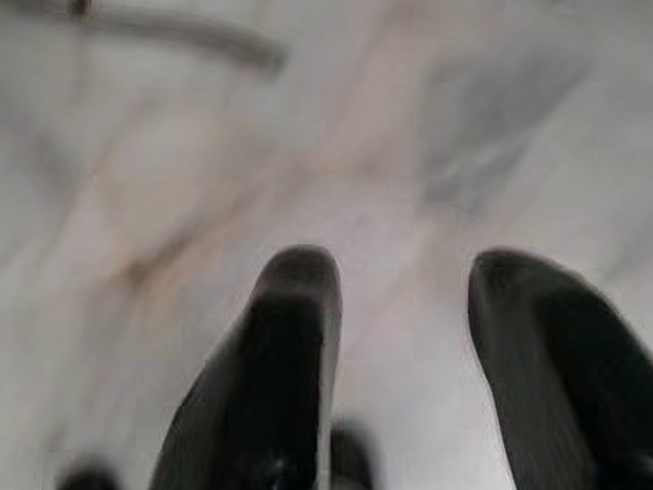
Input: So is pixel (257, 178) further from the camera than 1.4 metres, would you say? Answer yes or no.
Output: no
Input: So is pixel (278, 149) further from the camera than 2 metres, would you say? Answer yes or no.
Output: no
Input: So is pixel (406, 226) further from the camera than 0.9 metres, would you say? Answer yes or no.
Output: no
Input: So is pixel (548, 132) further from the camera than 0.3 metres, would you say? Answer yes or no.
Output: yes
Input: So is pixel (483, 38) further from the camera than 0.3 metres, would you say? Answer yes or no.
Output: yes
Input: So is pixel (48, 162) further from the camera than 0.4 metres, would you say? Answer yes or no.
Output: yes
